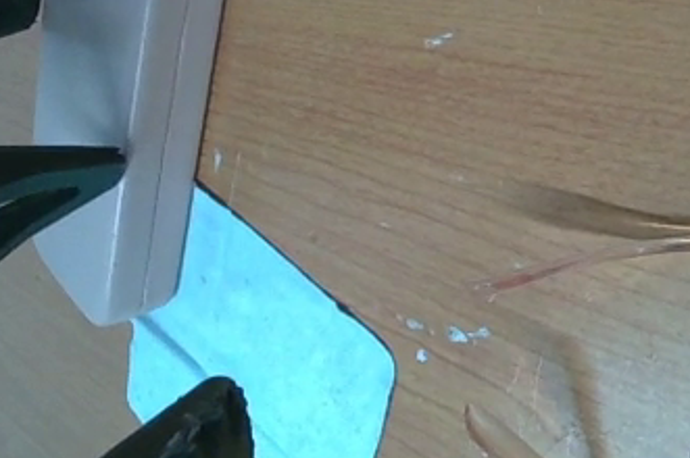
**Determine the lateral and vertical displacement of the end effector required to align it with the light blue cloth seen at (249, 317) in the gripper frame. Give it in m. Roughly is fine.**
left: 0.08 metres / down: 0.12 metres

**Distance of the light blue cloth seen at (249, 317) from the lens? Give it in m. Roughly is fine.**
approximately 0.29 metres

